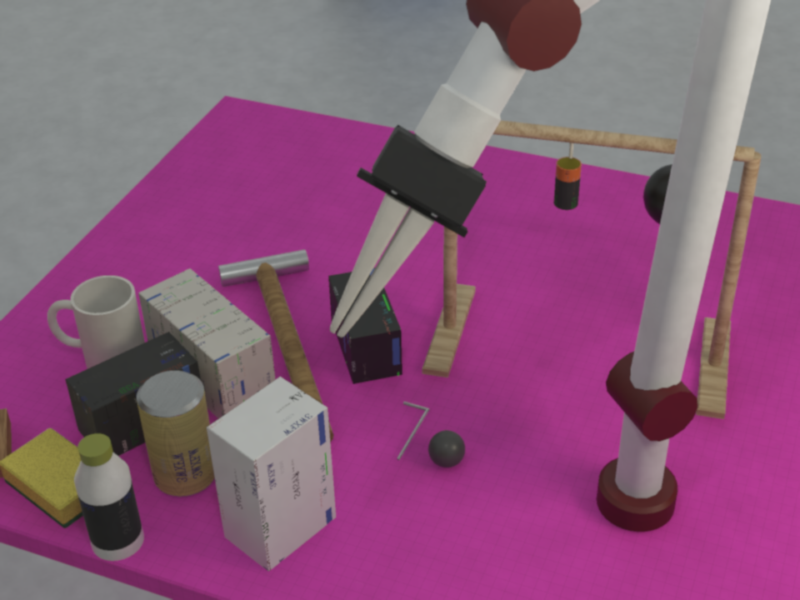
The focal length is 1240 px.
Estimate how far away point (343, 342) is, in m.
1.417
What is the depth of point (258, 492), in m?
1.129
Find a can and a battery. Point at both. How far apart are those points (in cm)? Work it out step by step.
Can: pixel (177, 432), depth ≈ 121.6 cm
Battery: pixel (567, 183), depth ≈ 127.4 cm
Gap across the image ≈ 46.3 cm
Depth gap = 127.4 - 121.6 = 5.8 cm
Total distance = sqrt(gap across the image^2 + depth gap^2) = sqrt(46.3^2 + 5.8^2) = 46.7 cm
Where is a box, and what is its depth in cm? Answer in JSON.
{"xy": [368, 336], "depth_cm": 136.5}
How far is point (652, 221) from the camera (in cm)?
163.9
